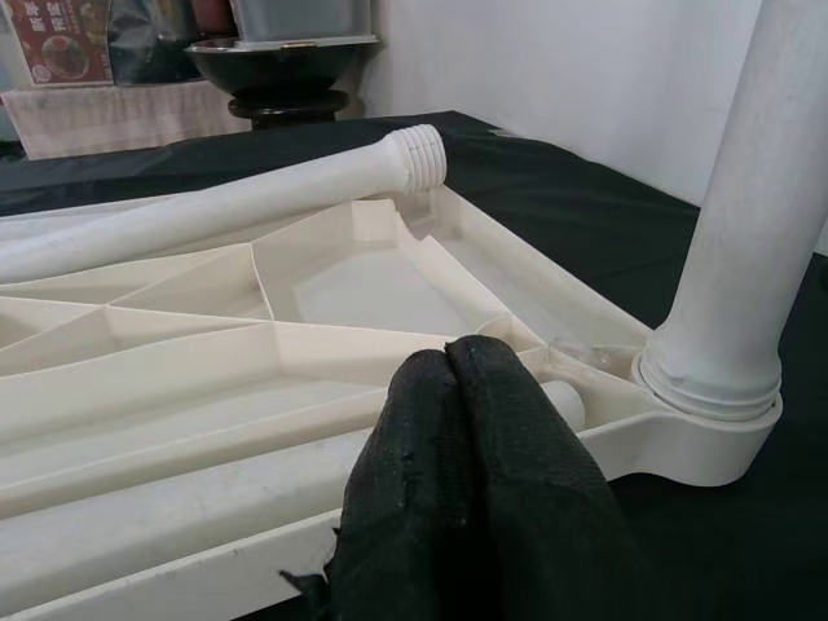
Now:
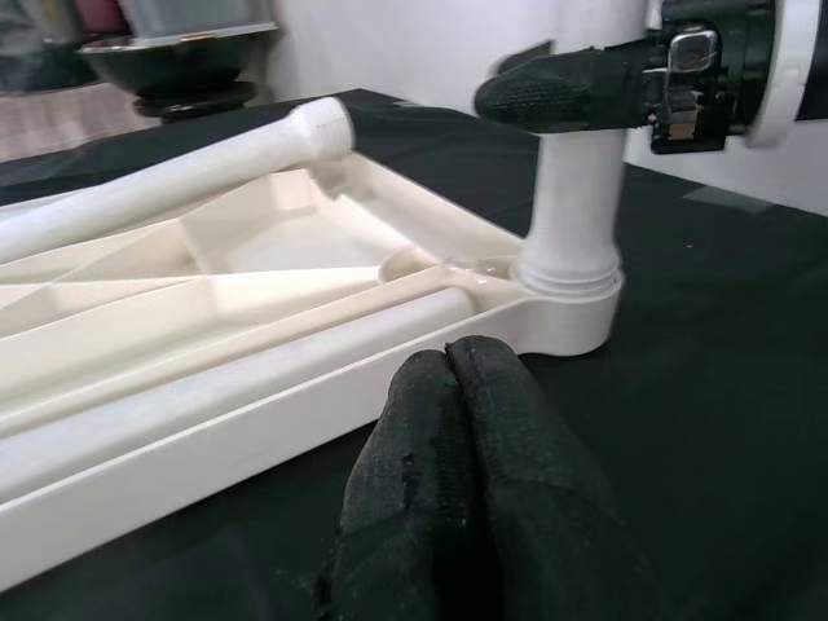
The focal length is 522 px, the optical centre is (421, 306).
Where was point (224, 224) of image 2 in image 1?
[298, 252]
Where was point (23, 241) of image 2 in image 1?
[93, 249]
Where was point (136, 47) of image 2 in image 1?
[239, 49]
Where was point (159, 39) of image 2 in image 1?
[262, 43]
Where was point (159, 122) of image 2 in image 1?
[250, 124]
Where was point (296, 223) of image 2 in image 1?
[375, 258]
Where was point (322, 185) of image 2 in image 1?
[406, 218]
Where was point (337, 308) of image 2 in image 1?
hidden
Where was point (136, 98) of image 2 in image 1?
[231, 99]
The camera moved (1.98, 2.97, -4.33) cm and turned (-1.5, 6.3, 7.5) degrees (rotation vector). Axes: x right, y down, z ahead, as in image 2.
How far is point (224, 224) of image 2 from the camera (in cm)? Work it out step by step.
Same point in image 1: (298, 252)
Lens distortion: small
With the camera's turn undone = (298, 252) rotated by (1.5, -6.3, -7.5) degrees = (228, 257)
Parallax in y = 257 − 224 = 33 px
Pixels from centre = 257 − 306 = -49 px
Depth = (focal length × move down − pixels from centre × move ahead) / parallax = (522 × 2.97 − (-49) × (-4.33)) / 33 = (1550.34 − 212.17) / 33 = 1338.17 / 33 = 40.6 cm
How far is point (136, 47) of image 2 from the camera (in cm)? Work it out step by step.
Same point in image 1: (239, 49)
Lens distortion: small
With the camera's turn undone = (239, 49) rotated by (1.5, -6.3, -7.5) degrees = (133, 50)
Parallax in x = 133 − 136 = -3 px, too small to triangulate
Estimated depth ≈ 88.7 cm
